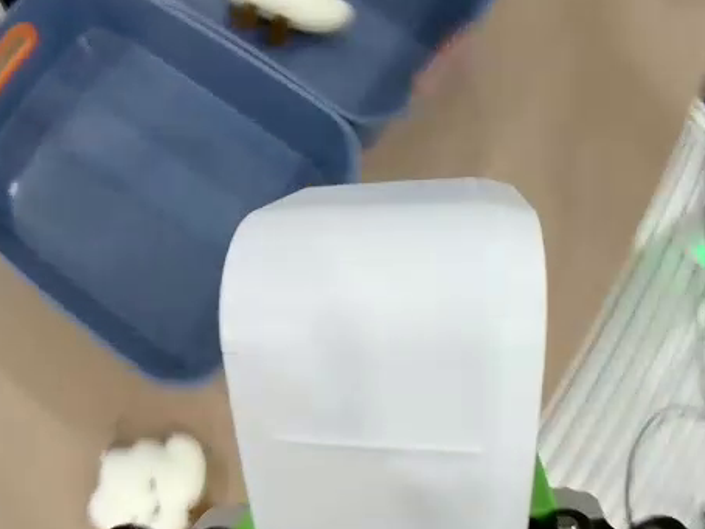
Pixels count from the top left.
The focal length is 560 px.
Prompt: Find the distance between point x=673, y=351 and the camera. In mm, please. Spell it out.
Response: six hundred forty millimetres

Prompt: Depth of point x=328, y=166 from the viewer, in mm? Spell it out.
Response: four hundred eleven millimetres

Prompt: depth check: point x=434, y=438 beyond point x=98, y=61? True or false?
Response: false

